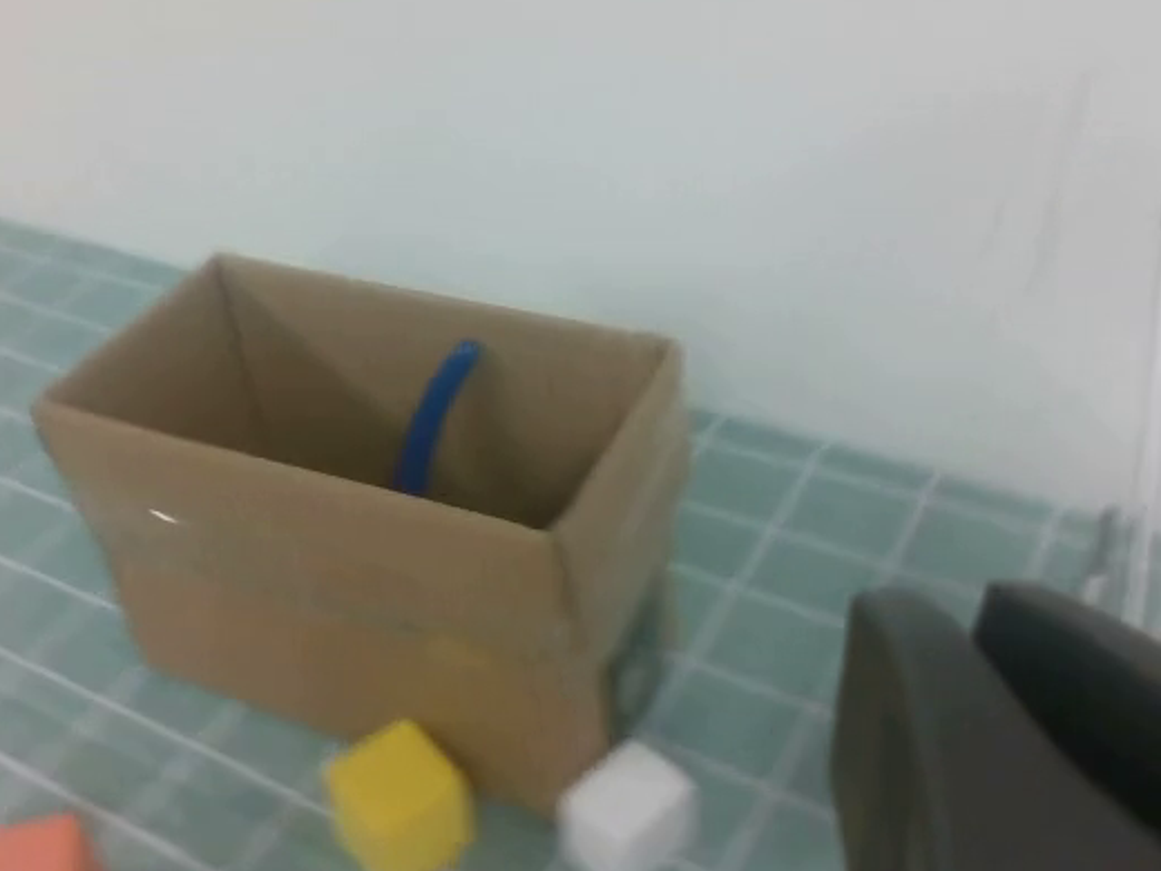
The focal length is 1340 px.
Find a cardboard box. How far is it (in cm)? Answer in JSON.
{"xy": [492, 635], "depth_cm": 45.1}
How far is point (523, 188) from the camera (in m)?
0.65
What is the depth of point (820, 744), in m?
0.56
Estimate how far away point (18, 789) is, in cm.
53.9
